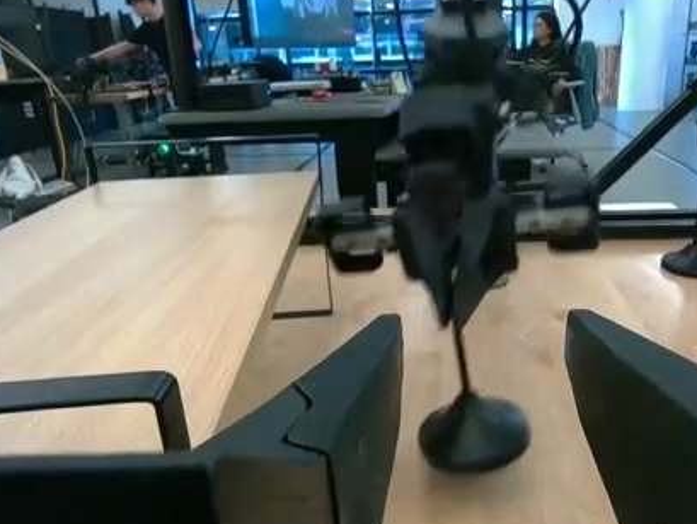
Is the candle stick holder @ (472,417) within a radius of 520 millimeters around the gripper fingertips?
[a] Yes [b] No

a

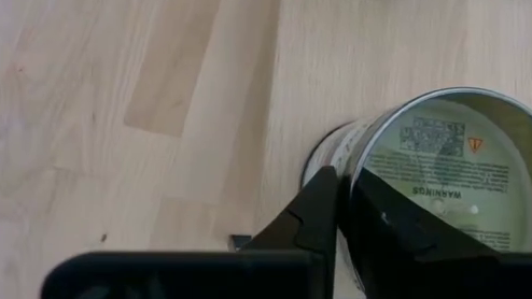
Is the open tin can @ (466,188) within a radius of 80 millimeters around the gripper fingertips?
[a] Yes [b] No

a

